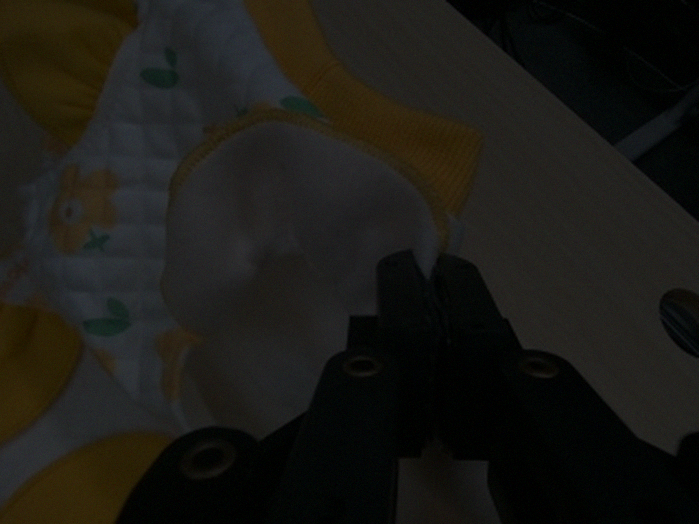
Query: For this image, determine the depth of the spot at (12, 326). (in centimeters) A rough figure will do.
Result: 23cm
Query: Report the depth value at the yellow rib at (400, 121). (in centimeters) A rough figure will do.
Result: 12cm
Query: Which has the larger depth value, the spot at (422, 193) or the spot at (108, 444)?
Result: the spot at (108, 444)
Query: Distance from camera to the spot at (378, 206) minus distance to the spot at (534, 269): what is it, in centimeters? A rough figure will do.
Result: -20cm
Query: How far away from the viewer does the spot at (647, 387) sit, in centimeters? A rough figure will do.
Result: 27cm
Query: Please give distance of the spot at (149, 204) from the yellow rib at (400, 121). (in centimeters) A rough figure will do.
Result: 9cm
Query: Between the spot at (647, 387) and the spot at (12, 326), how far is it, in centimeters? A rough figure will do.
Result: 34cm
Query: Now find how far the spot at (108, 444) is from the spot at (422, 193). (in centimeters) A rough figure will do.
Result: 19cm
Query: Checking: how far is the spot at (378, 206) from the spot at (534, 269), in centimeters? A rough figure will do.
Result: 23cm
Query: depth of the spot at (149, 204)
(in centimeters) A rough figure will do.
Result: 15cm
